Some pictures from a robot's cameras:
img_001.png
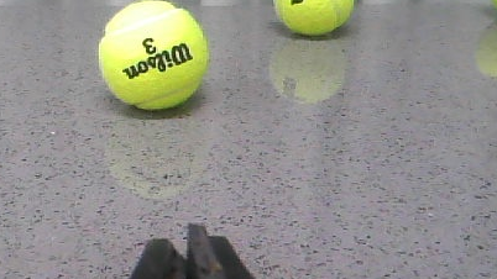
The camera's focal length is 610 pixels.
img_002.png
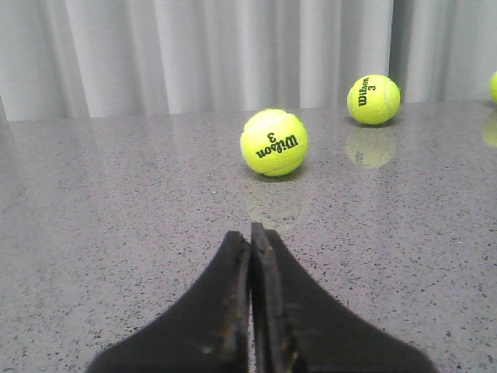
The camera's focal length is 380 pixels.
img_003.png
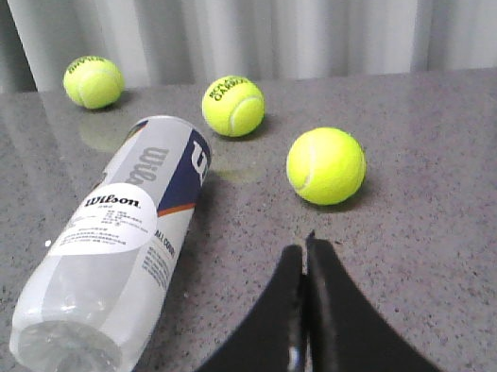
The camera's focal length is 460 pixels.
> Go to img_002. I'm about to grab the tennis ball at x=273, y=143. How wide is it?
About 6.7cm, judging by the image.
